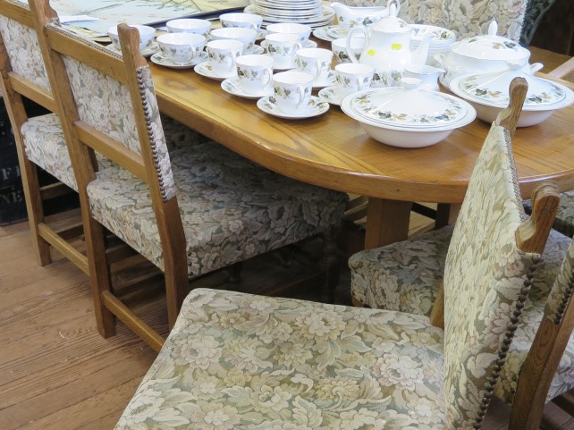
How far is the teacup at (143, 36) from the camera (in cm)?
194.9
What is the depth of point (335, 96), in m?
1.598
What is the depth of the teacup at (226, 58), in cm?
173.3
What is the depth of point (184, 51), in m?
1.793
